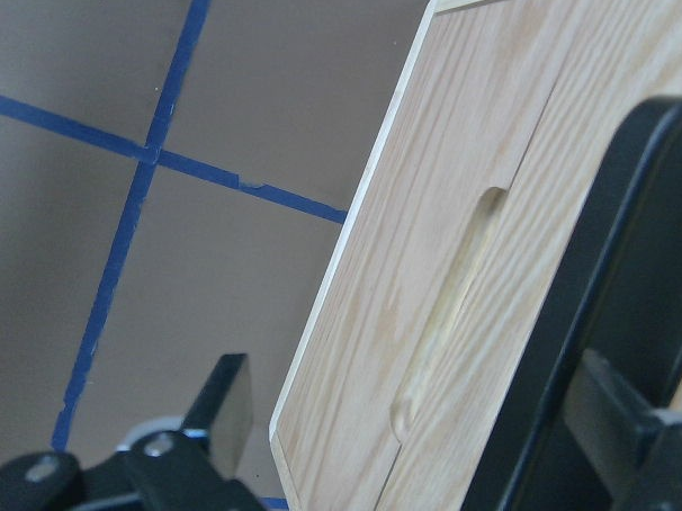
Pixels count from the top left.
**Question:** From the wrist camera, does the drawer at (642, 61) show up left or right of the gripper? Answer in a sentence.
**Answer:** The lateral correction needed for the drawer at (642, 61) is to the right.

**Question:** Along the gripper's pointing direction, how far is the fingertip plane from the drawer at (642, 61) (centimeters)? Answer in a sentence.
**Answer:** Looking down the gripper's axis, the fingertips are behind the drawer at (642, 61) by 3.9 cm.

